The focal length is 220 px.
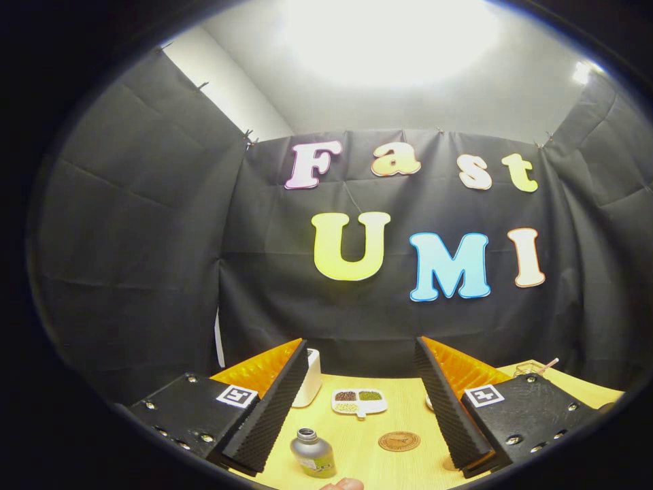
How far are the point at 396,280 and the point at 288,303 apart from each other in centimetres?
42.5

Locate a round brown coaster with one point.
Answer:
[398,441]

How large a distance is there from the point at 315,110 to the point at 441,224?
2136 mm

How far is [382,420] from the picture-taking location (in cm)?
37.4

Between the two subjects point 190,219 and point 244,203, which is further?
point 244,203

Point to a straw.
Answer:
[550,364]

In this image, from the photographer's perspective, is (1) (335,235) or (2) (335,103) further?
(2) (335,103)

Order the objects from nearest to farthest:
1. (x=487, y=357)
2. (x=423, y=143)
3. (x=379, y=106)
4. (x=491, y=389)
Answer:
(x=491, y=389) → (x=487, y=357) → (x=423, y=143) → (x=379, y=106)

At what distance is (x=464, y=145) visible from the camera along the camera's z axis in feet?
3.027

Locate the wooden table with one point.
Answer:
(364,436)

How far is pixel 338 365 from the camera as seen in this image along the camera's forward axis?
28.37 inches

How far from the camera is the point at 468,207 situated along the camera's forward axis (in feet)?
2.639

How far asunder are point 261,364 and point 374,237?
778 mm

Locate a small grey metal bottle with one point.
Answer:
(313, 453)

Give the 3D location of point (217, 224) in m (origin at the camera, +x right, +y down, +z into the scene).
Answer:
(-0.521, -0.115, 0.966)

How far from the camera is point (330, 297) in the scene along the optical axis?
2.649 ft

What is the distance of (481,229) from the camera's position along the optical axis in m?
0.761

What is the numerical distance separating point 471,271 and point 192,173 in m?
1.280

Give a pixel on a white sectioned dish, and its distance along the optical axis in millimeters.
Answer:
[360, 401], 473 millimeters

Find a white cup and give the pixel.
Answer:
(311, 376)

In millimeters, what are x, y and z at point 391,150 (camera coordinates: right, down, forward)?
(305, -548, 993)

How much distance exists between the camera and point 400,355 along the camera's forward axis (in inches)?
26.95

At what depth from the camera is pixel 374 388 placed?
558 mm
